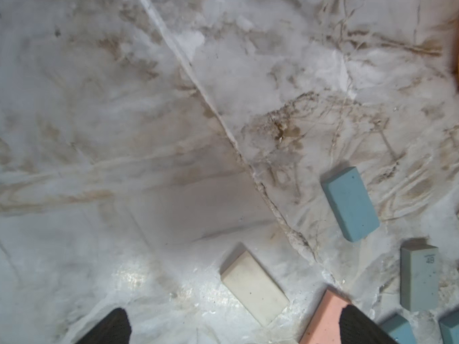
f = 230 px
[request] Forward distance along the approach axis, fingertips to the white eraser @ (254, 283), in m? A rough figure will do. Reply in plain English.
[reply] About 0.05 meters along the axis.
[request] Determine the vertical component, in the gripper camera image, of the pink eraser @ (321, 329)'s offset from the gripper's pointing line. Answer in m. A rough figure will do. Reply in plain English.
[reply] 0.07 meters down.
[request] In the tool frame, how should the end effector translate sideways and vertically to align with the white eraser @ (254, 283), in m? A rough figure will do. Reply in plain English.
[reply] Shift 0.01 meters to the right and 0.04 meters down.
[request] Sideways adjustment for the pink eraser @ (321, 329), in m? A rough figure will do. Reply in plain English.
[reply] My estimate is 0.06 meters to the right.
